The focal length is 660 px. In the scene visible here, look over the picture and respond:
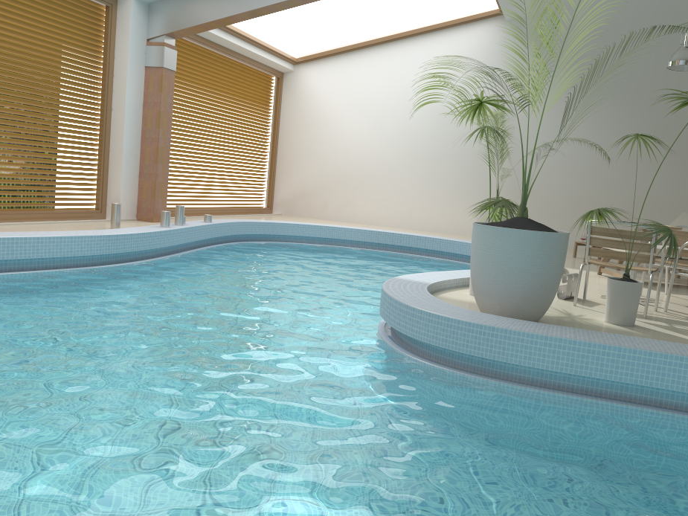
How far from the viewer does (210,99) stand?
39.0 feet

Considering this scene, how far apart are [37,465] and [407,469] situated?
1.37 metres

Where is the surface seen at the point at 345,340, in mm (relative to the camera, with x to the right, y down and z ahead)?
(11, 578, 4644)

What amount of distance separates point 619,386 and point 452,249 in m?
6.82

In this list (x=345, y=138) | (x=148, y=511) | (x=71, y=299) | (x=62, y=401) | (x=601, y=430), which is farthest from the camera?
(x=345, y=138)

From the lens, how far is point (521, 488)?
2.53 meters

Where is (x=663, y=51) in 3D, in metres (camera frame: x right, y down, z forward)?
(5.65, -3.64, 11.55)

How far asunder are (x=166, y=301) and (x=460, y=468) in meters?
3.37

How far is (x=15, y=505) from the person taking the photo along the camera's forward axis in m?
2.09

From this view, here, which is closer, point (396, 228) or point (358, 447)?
point (358, 447)

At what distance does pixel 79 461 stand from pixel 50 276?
13.2ft

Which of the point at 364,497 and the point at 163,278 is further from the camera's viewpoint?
the point at 163,278

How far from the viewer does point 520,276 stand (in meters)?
4.32

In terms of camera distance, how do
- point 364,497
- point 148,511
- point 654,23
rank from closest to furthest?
point 148,511, point 364,497, point 654,23

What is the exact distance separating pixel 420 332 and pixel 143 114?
6687 millimetres

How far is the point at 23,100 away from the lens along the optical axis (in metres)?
8.02

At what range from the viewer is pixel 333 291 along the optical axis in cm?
665

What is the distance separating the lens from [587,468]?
2.78m

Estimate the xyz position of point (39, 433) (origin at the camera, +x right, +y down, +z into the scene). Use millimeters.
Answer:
(-1207, 698, 2636)

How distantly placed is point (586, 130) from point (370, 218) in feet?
14.7

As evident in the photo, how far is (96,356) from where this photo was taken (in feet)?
12.2

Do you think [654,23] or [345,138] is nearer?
[654,23]

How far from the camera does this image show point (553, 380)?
3904mm
